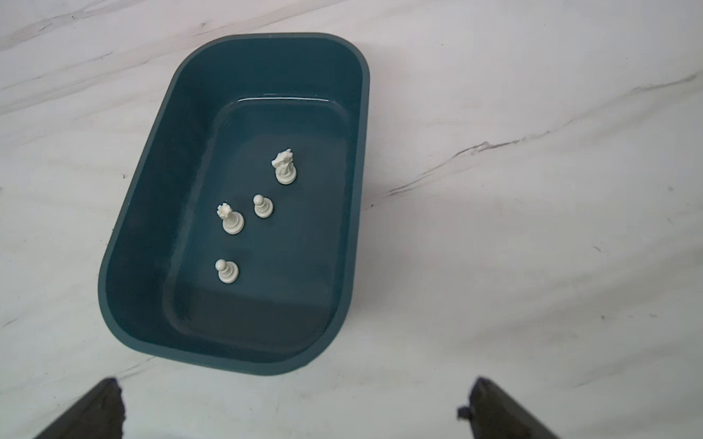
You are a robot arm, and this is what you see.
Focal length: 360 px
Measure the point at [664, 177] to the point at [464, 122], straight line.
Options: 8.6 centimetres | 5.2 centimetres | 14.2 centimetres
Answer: 14.2 centimetres
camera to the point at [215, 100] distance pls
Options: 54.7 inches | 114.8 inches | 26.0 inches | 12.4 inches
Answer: 12.4 inches
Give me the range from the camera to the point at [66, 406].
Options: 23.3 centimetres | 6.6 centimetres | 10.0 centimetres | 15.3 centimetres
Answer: 23.3 centimetres
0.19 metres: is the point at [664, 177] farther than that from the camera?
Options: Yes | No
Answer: Yes
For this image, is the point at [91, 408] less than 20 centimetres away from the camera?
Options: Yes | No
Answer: Yes
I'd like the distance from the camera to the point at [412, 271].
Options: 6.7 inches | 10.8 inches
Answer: 10.8 inches
